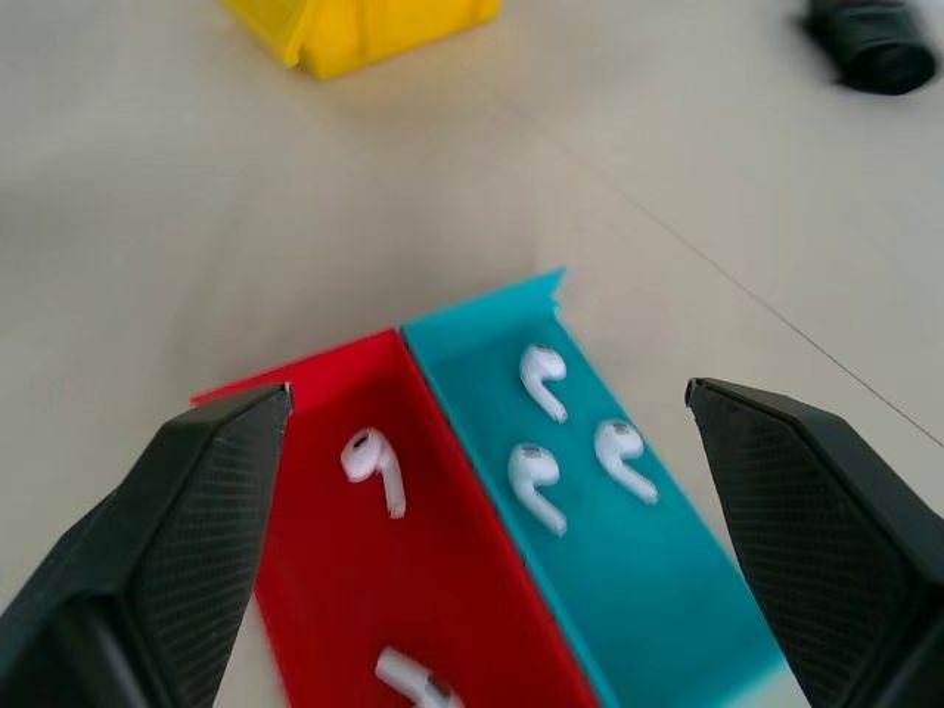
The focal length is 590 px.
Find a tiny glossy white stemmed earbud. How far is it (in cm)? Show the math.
Pixel: (617, 441)
Endpoints: (606, 421), (647, 503)
Apparent size = sqrt((647 - 606)^2 + (503 - 421)^2) = 92 px
Real size ≈ 3.4 cm
Distance from the camera = focal length * real size / apparent size = 590 * 3.4 / 92 = 21.8 cm
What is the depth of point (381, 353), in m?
0.228
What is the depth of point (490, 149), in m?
0.337
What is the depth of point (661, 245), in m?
0.301
